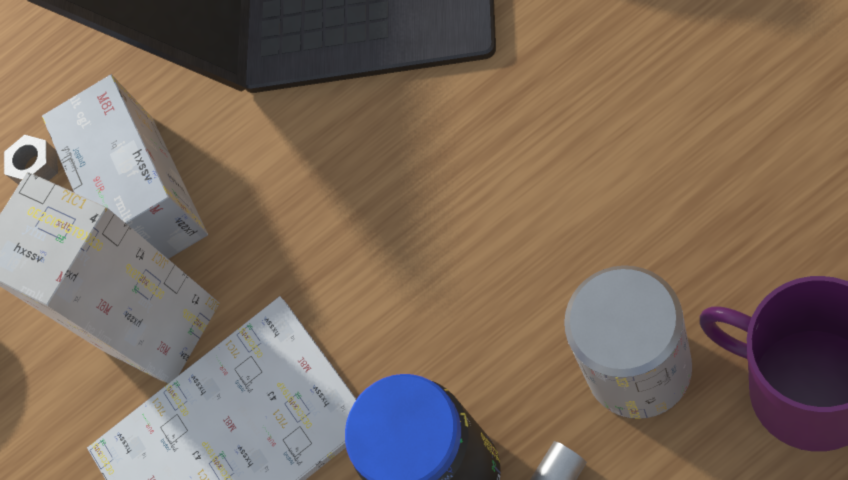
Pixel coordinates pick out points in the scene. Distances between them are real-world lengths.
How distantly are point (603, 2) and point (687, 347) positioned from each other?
32.0 centimetres

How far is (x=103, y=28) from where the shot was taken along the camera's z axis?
955 mm

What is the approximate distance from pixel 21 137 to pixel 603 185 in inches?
20.30

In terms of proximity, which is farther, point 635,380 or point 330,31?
point 330,31

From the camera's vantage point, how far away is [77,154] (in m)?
0.978

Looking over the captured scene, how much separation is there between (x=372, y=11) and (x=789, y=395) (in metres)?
0.457

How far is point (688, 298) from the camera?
88.8cm

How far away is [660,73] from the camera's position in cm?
96.2

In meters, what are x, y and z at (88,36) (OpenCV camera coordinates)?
(-0.302, -0.183, 1.120)

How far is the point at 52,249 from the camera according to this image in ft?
2.662

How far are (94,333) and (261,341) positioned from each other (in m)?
0.142

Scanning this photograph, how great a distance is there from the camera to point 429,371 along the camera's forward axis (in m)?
0.916

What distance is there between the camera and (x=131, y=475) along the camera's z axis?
0.933 m

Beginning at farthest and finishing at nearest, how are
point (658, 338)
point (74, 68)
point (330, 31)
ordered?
point (74, 68), point (330, 31), point (658, 338)

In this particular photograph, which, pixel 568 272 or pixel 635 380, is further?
pixel 568 272

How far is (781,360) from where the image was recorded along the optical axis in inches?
33.50

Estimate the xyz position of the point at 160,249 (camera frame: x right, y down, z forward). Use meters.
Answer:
(-0.210, 0.008, 0.992)
